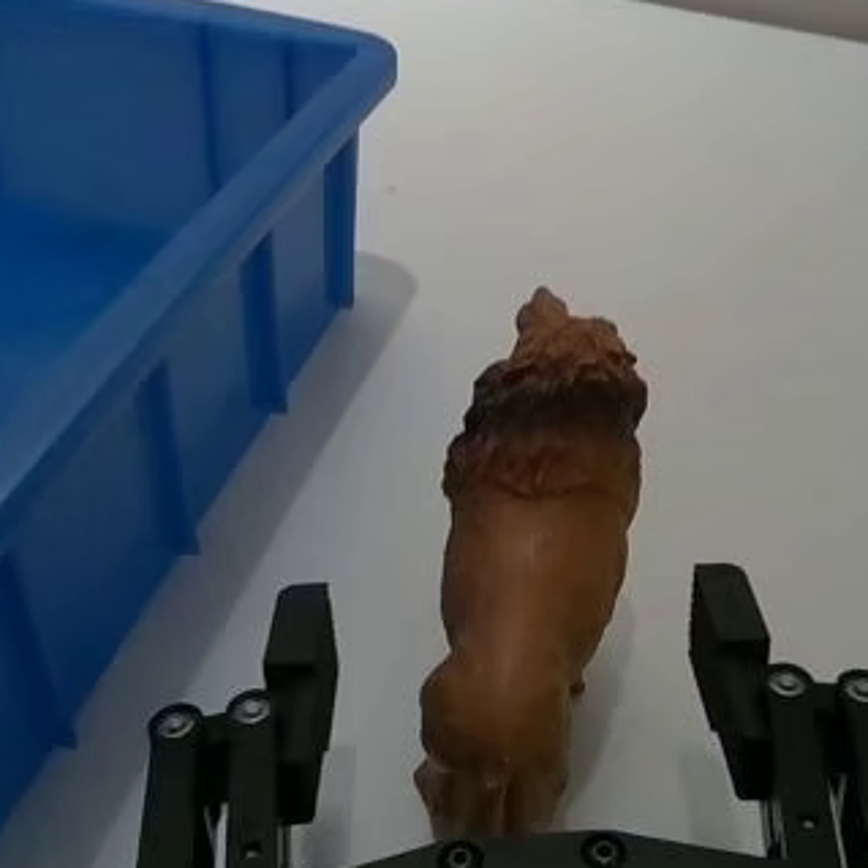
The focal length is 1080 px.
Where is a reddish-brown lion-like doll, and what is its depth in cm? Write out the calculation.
Location: (542, 499)
Opposite edges: (445, 556), (620, 581)
Size in the image = sqrt((620 - 445)^2 + (581 - 556)^2) = 177 px
Real size ≈ 2.9 cm
Distance = focal length * real size / size in the image = 1080 * 2.9 / 177 = 17.7 cm
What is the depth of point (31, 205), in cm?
32.0
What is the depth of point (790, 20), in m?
0.510
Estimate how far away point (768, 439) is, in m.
0.276
